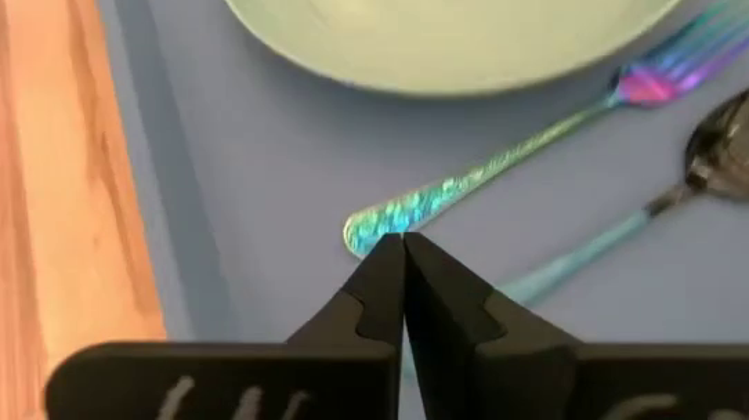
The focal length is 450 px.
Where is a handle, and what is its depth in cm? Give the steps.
Position in the image: (395, 217)
Endpoints: (344, 242), (616, 96)
Size in the image = sqrt((616 - 344)^2 + (242 - 96)^2) = 309 px
Real size: about 13.6 cm
Distance = focal length * real size / size in the image = 450 * 13.6 / 309 = 19.8 cm
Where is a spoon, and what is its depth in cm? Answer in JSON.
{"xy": [742, 144], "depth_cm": 16.9}
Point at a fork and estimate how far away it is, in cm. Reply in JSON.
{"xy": [652, 80], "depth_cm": 19.6}
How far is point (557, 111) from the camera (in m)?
0.200
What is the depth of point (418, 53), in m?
0.215
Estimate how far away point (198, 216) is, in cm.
20.1
